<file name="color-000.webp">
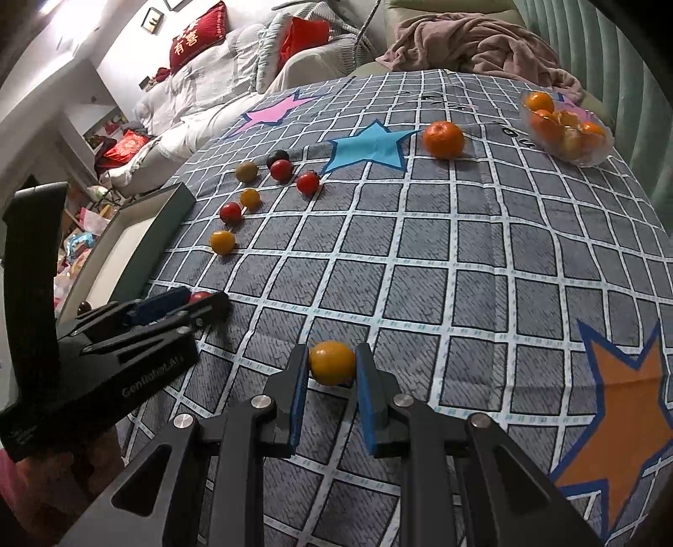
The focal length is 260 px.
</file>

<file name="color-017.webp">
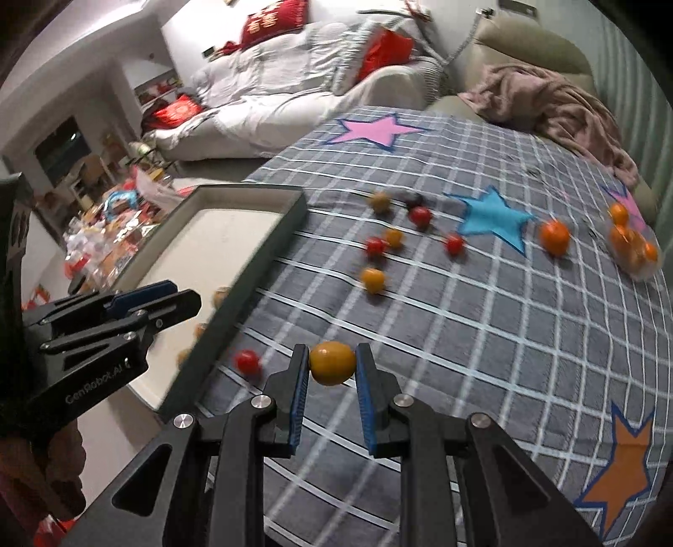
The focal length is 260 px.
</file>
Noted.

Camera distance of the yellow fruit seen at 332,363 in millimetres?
110 millimeters
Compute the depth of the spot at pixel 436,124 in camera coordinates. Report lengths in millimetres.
446 millimeters
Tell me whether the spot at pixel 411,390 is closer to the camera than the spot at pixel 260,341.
Yes
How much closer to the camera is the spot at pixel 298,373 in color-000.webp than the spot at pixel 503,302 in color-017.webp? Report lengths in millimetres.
100 millimeters
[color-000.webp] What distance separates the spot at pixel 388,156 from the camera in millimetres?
226 millimeters
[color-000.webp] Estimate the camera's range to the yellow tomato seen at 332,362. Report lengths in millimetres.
110 millimeters
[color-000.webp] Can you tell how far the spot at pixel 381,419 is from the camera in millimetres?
72 millimeters
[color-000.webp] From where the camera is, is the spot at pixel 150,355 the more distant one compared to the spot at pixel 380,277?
No
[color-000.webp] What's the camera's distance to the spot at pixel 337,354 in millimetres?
112 millimeters
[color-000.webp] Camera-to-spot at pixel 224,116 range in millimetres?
1024 millimeters
